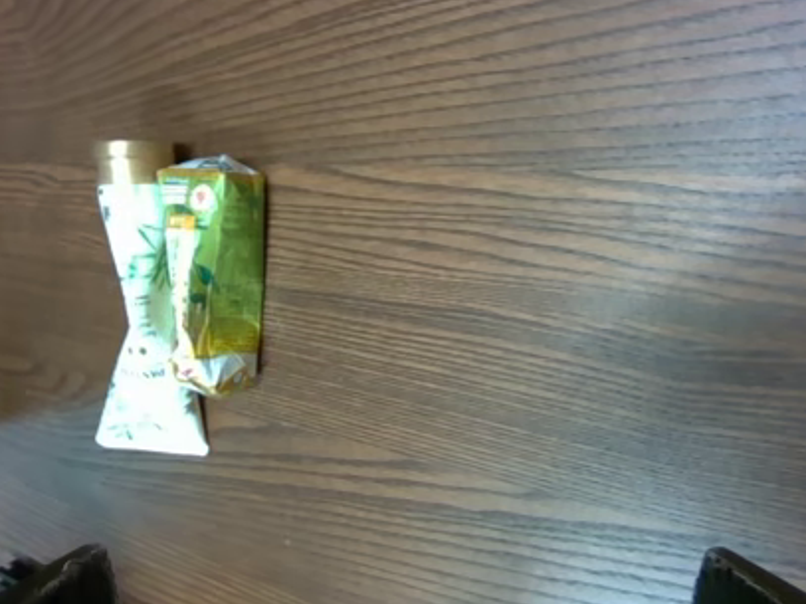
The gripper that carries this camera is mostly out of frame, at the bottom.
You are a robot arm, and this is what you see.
- the green packet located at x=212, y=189 left-right relation to gripper: left
- forward gap from fingertips along the tool axis to the green packet: 28.9 centimeters
